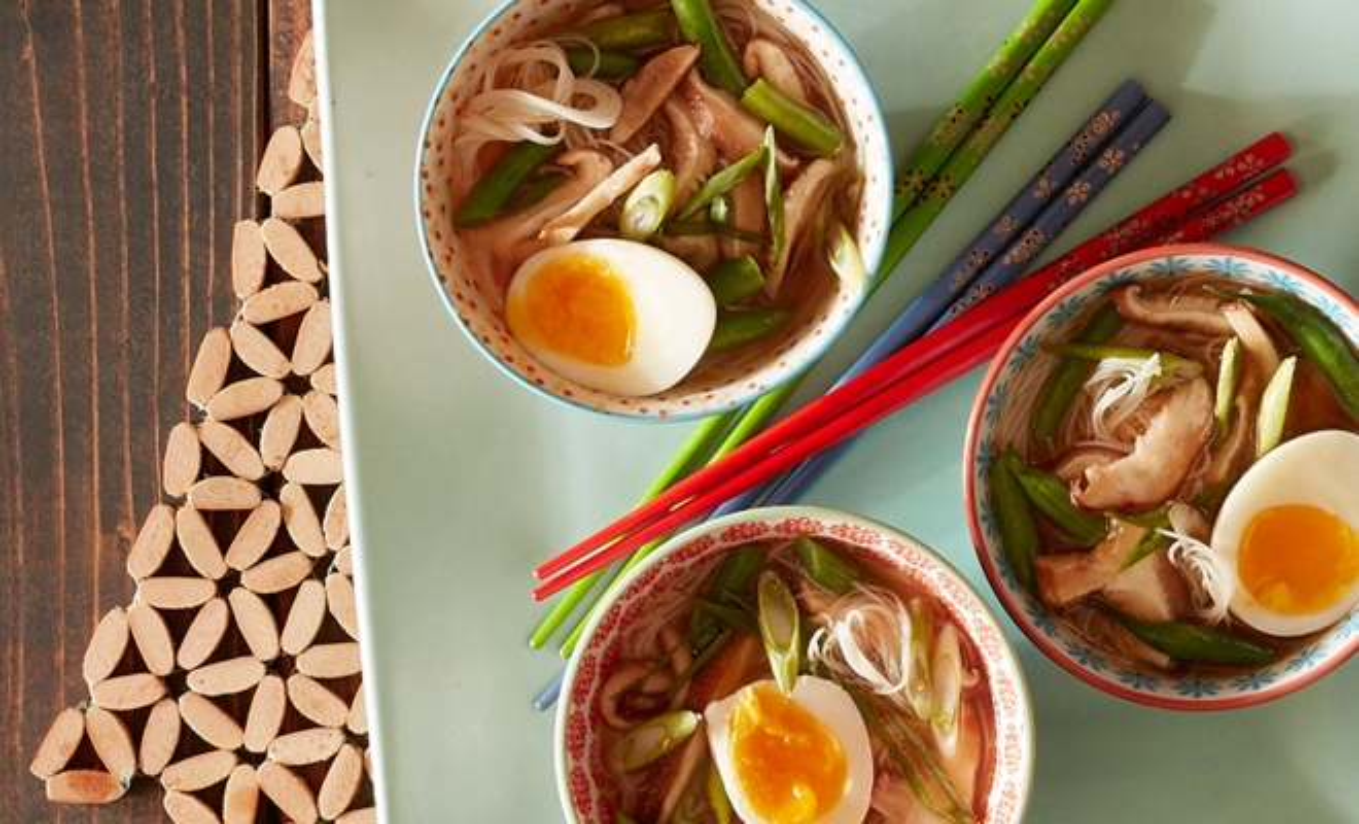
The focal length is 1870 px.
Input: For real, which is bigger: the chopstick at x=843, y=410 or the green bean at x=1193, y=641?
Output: The chopstick
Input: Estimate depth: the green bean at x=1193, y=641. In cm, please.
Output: ~47.4 cm
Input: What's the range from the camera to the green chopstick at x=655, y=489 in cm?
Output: ~50.6 cm
